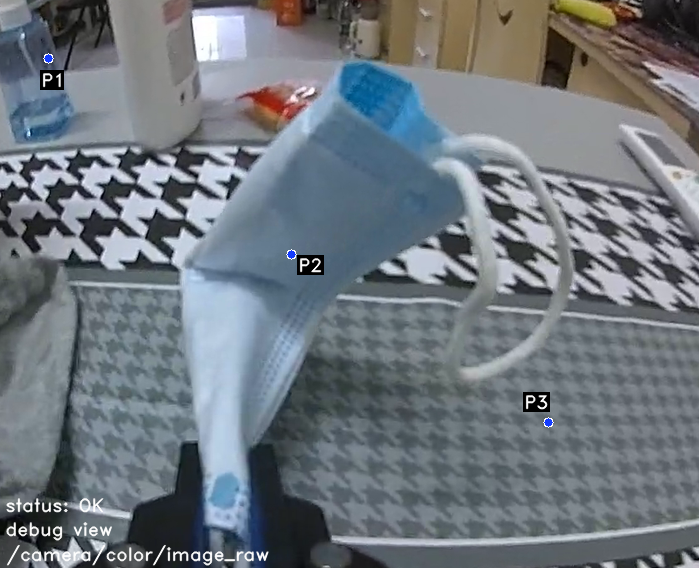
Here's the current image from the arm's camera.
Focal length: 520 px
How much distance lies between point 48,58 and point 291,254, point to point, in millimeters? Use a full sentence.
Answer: The Euclidean distance from point 48,58 to point 291,254 measures 286 mm.
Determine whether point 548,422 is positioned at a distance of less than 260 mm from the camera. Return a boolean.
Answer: True
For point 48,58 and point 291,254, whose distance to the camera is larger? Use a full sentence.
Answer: Comparing how far point 48,58 and point 291,254 are from the camera, the farther is point 48,58.
